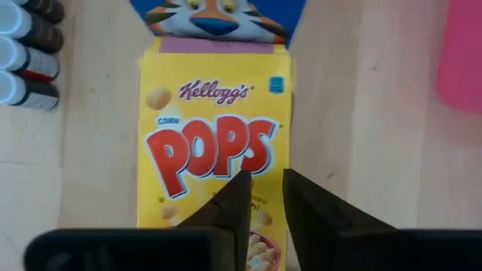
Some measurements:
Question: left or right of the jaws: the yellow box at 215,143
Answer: left

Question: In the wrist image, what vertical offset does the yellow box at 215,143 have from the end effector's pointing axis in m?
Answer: up: 0.015 m

